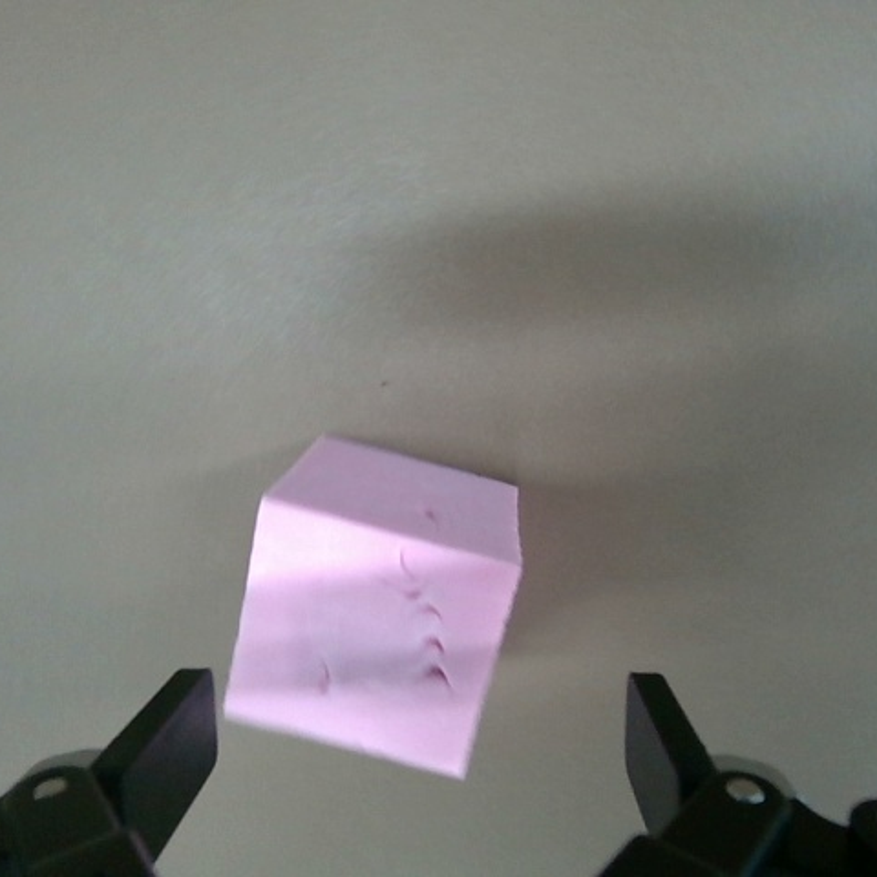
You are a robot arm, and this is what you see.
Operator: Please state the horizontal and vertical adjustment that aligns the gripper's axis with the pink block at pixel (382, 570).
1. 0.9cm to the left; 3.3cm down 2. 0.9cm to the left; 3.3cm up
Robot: 2.
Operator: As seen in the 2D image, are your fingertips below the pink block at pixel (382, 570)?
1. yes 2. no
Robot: 1.
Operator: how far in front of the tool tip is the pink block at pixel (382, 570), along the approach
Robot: 0.5cm
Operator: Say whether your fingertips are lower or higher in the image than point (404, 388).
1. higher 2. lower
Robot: 2.
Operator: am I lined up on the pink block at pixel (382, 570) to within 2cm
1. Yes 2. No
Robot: 2.
